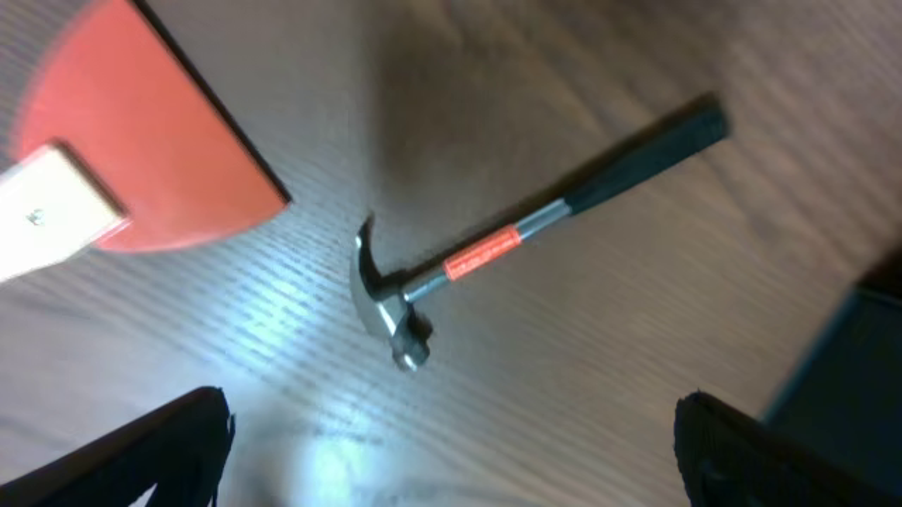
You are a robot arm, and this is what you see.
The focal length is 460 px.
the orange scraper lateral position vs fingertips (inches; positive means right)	-4.9
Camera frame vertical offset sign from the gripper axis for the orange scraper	up
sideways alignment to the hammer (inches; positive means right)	-1.1
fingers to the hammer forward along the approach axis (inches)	3.8
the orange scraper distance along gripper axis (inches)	4.0
